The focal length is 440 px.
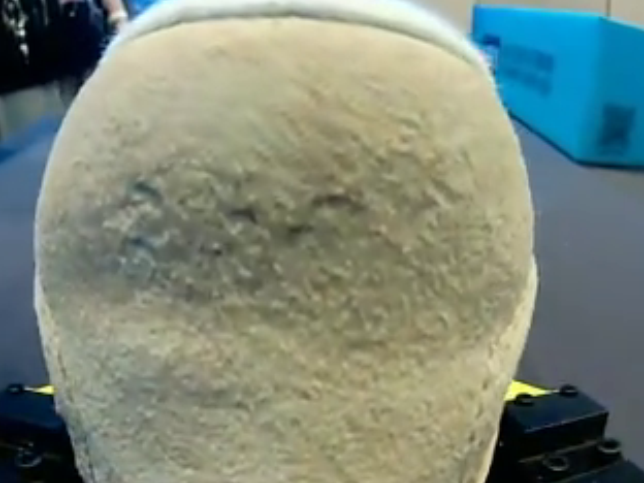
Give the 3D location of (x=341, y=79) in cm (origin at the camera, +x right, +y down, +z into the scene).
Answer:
(0.2, -1.9, 4.9)

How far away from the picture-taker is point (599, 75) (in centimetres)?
31.5

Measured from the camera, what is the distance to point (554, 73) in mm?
386

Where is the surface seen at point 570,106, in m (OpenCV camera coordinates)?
(0.248, -0.128, 0.364)

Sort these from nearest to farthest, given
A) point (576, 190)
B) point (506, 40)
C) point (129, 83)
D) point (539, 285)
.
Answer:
point (129, 83)
point (539, 285)
point (576, 190)
point (506, 40)

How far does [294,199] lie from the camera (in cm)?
5.0

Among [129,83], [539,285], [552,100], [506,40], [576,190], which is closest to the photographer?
[129,83]

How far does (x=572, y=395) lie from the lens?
0.261 feet

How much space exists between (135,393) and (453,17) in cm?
227.8

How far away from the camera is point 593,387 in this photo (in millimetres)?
139

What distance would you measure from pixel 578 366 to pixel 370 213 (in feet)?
0.494

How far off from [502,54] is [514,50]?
0.041 metres

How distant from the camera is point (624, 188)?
1.014 feet

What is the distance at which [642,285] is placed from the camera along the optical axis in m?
0.193

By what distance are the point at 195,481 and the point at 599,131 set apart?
0.426m

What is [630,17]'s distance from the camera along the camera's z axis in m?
1.757

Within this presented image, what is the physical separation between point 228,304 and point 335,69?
3.1cm

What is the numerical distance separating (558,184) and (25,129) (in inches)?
23.80

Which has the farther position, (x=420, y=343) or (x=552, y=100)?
(x=552, y=100)

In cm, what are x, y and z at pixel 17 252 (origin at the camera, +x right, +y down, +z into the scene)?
(-18.0, 1.0, 21.3)

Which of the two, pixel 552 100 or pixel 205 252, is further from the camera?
pixel 552 100

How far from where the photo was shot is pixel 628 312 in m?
0.175
